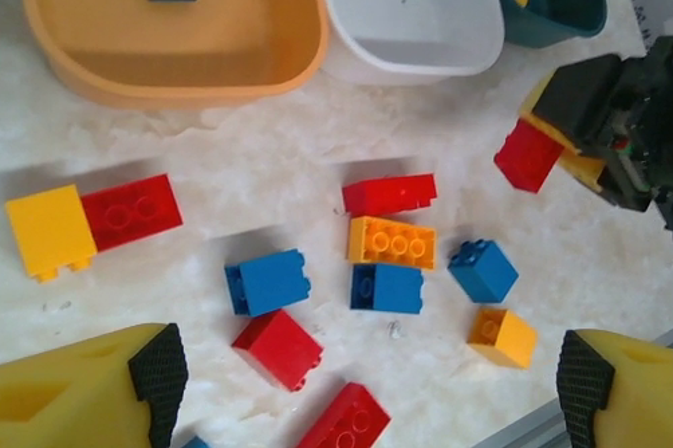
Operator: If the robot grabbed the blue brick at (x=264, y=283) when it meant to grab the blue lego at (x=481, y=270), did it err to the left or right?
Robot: Left
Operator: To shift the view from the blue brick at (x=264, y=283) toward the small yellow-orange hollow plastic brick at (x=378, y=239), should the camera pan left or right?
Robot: Right
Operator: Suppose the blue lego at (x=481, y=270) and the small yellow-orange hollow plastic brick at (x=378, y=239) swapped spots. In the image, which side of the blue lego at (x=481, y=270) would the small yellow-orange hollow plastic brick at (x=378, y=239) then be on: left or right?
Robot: Right
